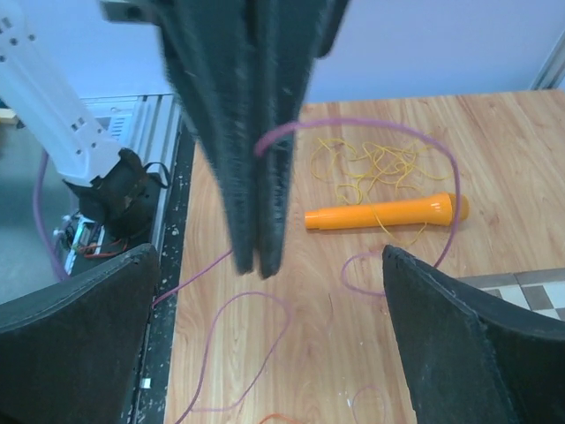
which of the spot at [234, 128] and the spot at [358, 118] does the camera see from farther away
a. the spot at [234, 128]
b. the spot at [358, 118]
b
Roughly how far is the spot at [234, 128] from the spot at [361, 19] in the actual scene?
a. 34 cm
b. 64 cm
b
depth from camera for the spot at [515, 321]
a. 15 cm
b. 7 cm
b
